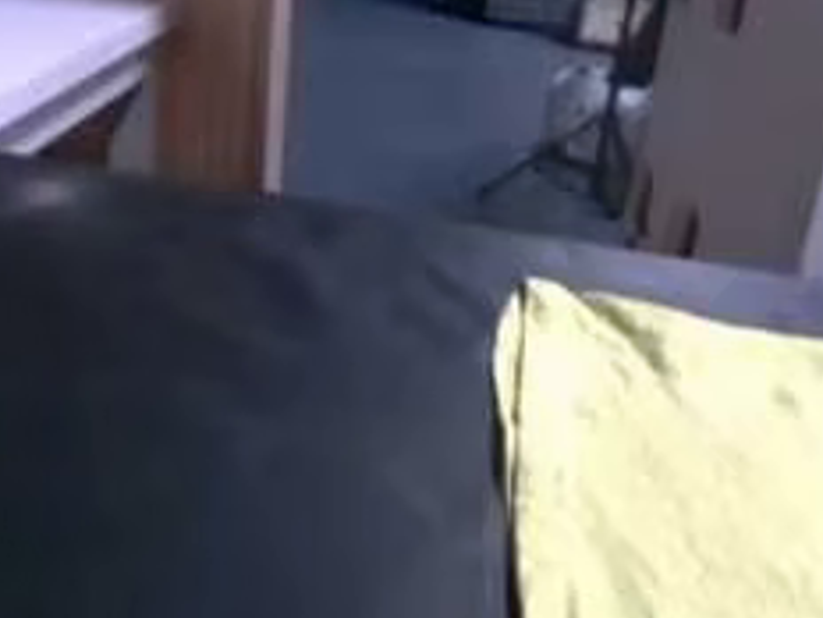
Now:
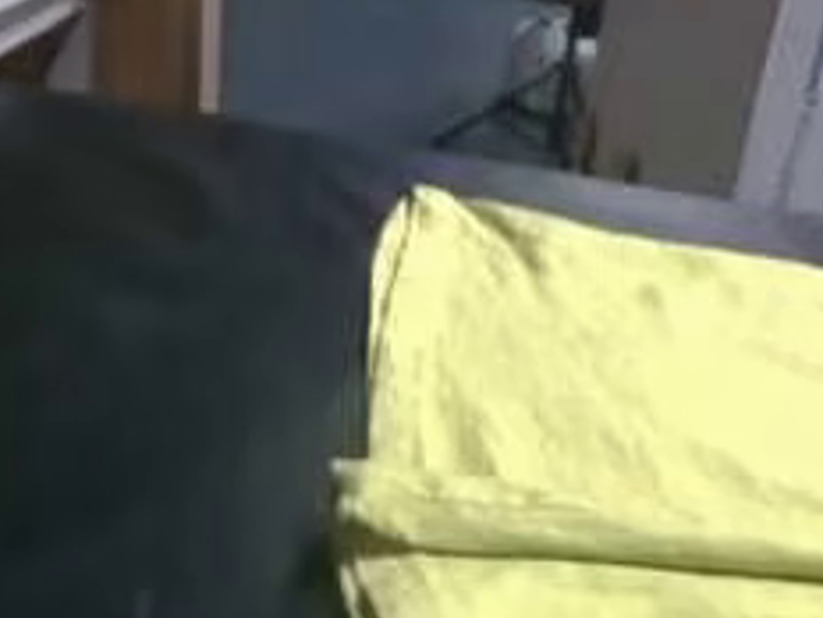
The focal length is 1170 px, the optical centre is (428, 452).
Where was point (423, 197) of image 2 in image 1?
[536, 290]
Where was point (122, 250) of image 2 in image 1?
[232, 355]
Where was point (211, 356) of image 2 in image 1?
[338, 478]
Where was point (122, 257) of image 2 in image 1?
[233, 363]
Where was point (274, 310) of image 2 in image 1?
[397, 422]
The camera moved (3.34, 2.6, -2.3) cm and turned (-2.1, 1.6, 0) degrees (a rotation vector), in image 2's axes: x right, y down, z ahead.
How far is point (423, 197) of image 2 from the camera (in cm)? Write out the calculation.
Same point in image 1: (536, 290)
Lens distortion: small
Corrected for the turn = (536, 290) rotated by (2.1, -1.6, 0) degrees = (504, 246)
Disparity in x = 504 - 423 = 81 px
Pixels from centre = 504 - 428 = 76 px
Depth = (focal length * move right - pixels from centre * move ahead) / disparity = (1170 * 3.34 - 76 * (-2.3)) / 81 = (3907.8 - (-174.8)) / 81 = 4082.6 / 81 = 50.4 cm
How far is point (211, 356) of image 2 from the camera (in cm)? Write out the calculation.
Same point in image 1: (338, 478)
Lens distortion: small
Corrected for the turn = (338, 478) rotated by (2.1, -1.6, 0) degrees = (305, 435)
Disparity in x = 305 - 211 = 94 px
Pixels from centre = 305 - 428 = -123 px
Depth = (focal length * move right - pixels from centre * move ahead) / disparity = (1170 * 3.34 - (-123) * (-2.3)) / 94 = (3907.8 - 282.9) / 94 = 3624.9 / 94 = 38.6 cm
